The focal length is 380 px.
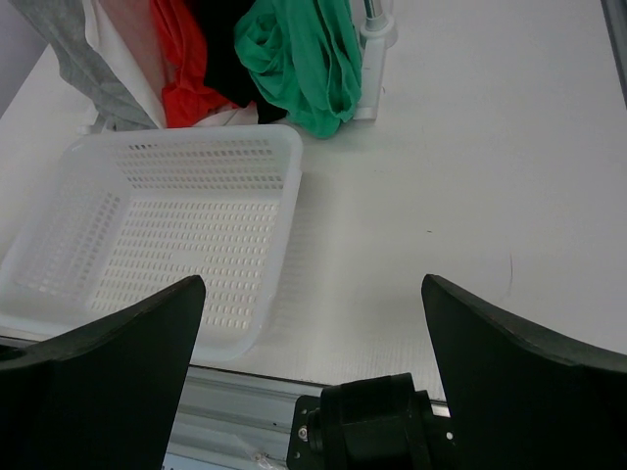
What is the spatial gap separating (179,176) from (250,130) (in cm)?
15.0

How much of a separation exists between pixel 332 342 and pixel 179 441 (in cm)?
19.4

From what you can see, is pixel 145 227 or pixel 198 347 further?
pixel 145 227

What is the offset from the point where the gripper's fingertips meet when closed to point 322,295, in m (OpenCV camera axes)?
(0.011, 0.046, 0.293)

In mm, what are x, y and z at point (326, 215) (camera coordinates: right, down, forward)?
(15, -31, 490)

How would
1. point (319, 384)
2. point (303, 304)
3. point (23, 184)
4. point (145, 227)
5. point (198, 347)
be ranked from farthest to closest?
point (23, 184)
point (145, 227)
point (303, 304)
point (319, 384)
point (198, 347)

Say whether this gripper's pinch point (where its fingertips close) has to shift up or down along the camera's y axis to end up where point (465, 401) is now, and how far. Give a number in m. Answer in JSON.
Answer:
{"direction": "down", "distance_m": 0.029}

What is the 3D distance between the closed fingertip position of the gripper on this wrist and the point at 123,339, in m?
0.074

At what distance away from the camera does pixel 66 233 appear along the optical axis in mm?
506

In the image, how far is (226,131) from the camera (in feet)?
1.484

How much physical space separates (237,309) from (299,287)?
0.079 meters

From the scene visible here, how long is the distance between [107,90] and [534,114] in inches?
24.24

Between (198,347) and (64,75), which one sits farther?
(64,75)

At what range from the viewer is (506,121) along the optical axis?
48.4cm

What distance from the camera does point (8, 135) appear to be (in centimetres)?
76.8

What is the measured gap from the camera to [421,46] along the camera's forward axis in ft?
1.909

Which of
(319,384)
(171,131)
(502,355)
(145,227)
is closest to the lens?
(502,355)

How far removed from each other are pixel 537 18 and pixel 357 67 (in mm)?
286

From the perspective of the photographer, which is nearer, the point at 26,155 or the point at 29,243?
the point at 29,243

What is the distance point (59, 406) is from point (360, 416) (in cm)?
21.4

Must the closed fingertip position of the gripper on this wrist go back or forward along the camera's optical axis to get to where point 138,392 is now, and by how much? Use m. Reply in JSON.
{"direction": "back", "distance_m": 0.052}

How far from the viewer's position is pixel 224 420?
0.403 metres

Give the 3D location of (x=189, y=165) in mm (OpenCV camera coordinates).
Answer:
(-168, -100, 512)

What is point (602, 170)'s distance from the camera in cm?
42.4

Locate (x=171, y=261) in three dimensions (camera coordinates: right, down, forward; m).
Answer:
(-0.193, 0.029, 0.515)

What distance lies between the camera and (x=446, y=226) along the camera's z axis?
1.450 feet

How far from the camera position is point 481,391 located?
0.323 ft
